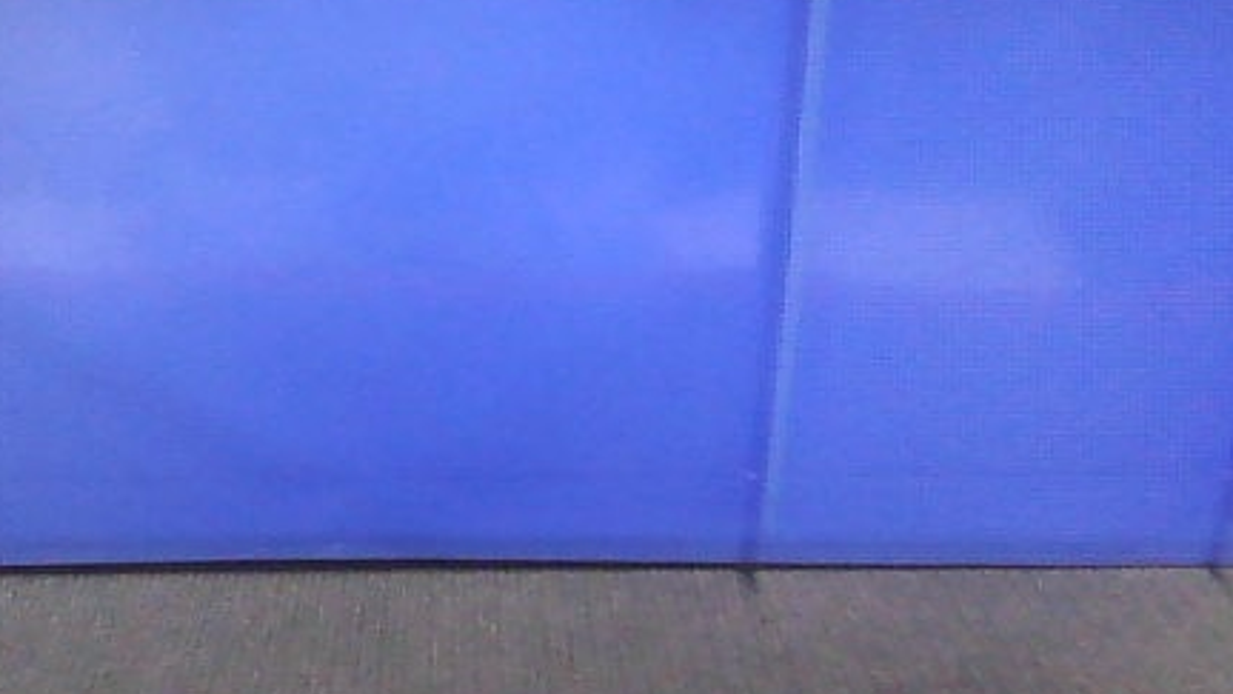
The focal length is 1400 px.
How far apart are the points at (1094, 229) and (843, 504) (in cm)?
7.7
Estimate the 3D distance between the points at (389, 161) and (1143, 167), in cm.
14.8
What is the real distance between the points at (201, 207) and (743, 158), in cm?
10.7
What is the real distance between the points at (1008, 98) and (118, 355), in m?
0.184
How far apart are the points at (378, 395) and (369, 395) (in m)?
0.002
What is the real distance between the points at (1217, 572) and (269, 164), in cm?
22.4
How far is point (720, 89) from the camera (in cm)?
26.8
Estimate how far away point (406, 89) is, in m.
0.266
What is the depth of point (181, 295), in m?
0.284
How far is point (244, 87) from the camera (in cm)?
26.7
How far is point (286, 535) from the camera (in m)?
0.314
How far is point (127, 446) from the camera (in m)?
0.302
